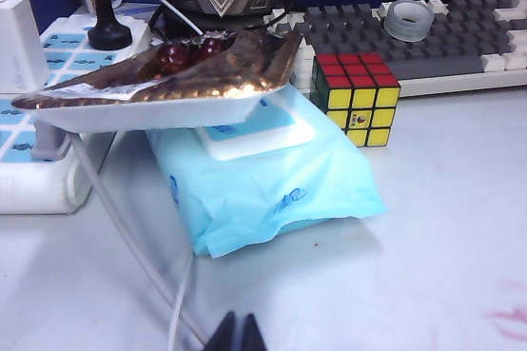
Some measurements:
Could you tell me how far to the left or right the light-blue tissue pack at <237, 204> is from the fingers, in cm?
Left by 1.7 centimetres.
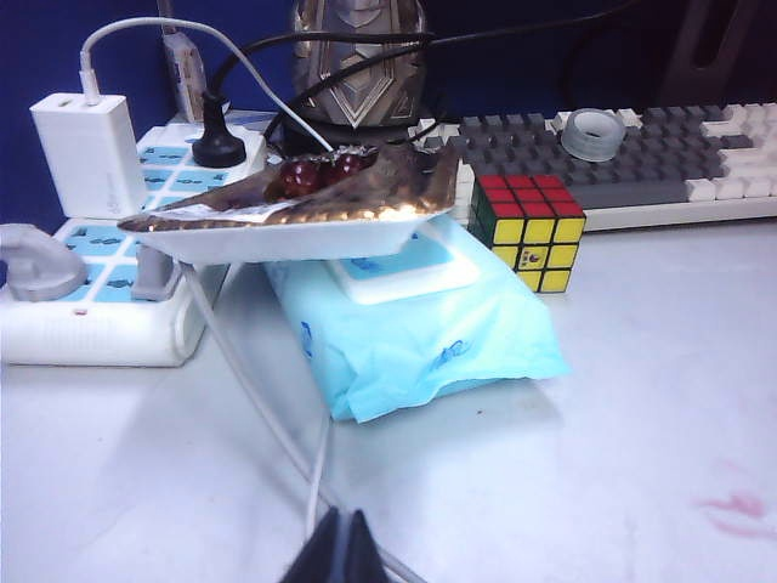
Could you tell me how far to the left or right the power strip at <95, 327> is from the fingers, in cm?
Left by 14.0 centimetres.
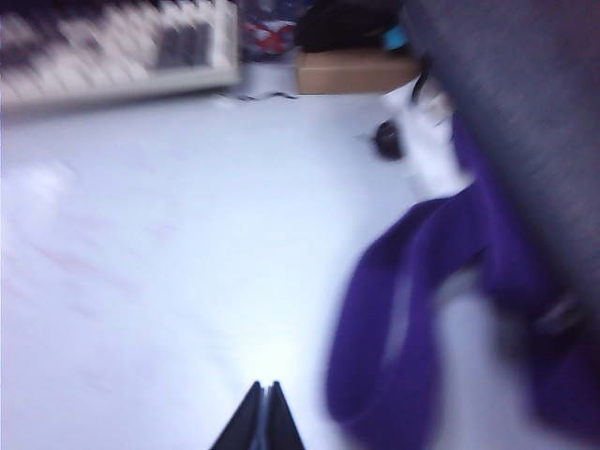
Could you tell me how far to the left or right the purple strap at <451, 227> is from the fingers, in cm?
Right by 8.1 centimetres.
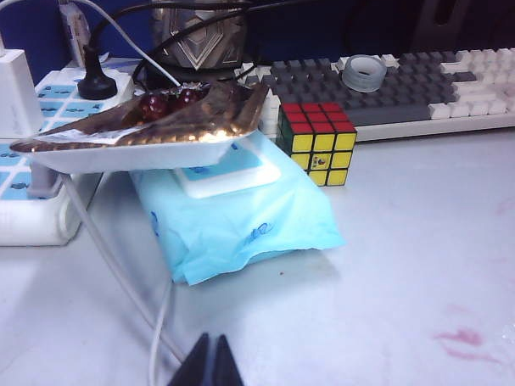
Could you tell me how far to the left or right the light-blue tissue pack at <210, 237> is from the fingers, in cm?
Left by 1.7 centimetres.
